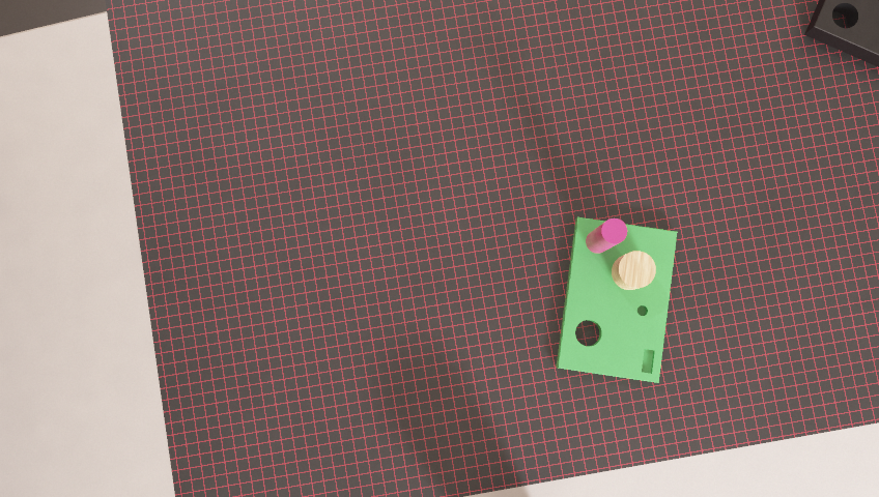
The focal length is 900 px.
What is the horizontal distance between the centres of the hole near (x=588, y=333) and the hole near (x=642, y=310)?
0.041 metres

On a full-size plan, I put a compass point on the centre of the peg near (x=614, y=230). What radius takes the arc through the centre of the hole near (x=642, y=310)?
0.058 metres

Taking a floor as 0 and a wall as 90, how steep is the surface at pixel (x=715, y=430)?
0°

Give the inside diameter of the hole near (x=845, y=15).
0.019 metres

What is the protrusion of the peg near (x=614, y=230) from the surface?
0.063 metres

